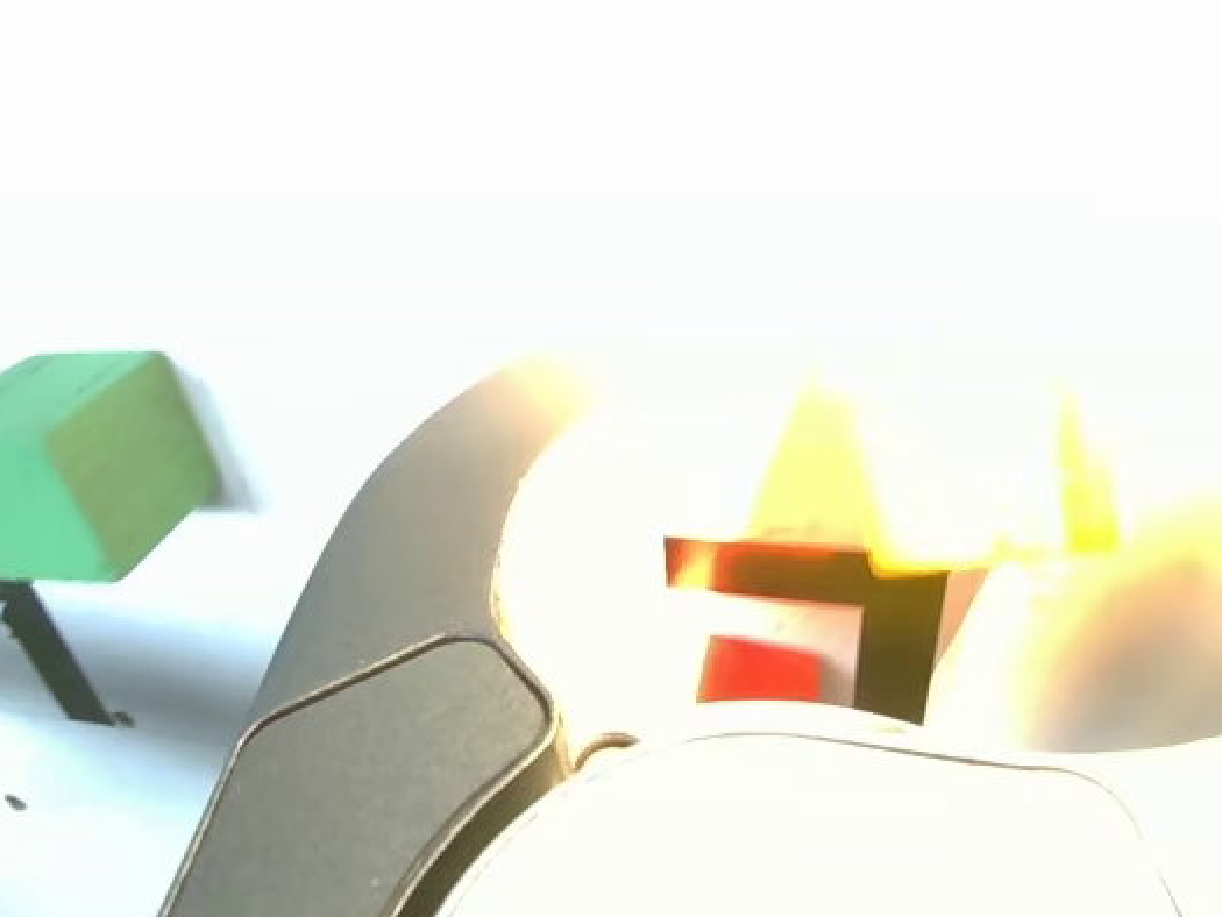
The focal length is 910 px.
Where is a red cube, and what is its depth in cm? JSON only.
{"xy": [771, 652], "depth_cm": 23.0}
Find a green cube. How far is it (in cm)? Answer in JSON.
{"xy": [66, 461], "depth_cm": 19.1}
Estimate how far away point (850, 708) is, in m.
0.234
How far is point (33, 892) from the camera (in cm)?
41.2
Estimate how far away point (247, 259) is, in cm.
19.9
